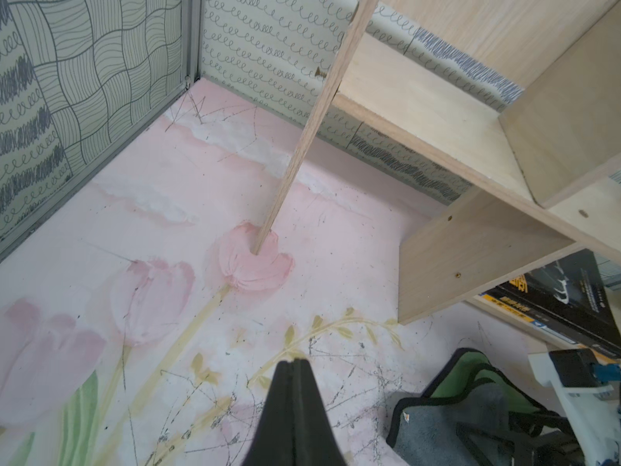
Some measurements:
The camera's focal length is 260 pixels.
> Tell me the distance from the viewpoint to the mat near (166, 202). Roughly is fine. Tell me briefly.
Estimated at 37 cm.
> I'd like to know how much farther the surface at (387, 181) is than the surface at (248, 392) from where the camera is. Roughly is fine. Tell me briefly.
Estimated 31 cm.
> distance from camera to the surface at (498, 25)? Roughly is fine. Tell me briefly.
Roughly 25 cm.
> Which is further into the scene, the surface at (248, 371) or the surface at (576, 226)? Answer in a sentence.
The surface at (248, 371) is the more distant one.
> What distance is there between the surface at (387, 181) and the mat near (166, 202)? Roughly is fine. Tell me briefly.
approx 45 cm
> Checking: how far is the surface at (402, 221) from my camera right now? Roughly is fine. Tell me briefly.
Approximately 55 cm.
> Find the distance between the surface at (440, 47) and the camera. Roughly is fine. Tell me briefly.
Estimated at 47 cm.
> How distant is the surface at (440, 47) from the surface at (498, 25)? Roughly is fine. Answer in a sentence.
It's about 25 cm.
